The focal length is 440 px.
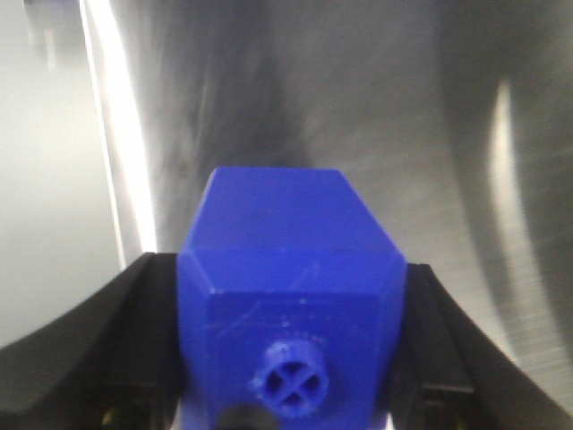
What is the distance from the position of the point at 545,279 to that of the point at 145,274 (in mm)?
247

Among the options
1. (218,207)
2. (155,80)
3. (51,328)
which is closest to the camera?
(51,328)

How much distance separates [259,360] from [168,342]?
0.018 meters

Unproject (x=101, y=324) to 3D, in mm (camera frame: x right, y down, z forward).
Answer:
(-31, 23, 78)

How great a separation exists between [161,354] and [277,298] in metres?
0.024

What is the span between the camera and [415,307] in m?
0.095

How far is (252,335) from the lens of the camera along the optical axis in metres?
0.079

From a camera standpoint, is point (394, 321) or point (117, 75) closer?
point (394, 321)

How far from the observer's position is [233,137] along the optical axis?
0.251 m

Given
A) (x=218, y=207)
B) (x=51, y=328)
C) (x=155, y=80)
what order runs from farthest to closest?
(x=155, y=80)
(x=218, y=207)
(x=51, y=328)

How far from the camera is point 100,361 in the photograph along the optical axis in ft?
0.247

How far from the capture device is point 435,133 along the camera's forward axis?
0.857 ft

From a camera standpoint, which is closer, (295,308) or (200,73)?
(295,308)

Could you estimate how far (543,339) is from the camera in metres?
0.258

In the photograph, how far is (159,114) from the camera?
247 mm

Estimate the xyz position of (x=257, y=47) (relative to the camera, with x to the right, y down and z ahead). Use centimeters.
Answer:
(-1.2, -8.4, 25.3)

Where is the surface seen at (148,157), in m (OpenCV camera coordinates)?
(-0.072, -0.021, 0.247)

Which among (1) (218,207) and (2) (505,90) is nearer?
(1) (218,207)

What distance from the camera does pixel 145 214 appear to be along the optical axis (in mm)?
247

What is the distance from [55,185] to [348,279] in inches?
39.68

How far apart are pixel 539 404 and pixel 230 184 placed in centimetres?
8.5

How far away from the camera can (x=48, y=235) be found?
974 millimetres

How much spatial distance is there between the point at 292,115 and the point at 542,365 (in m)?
0.204
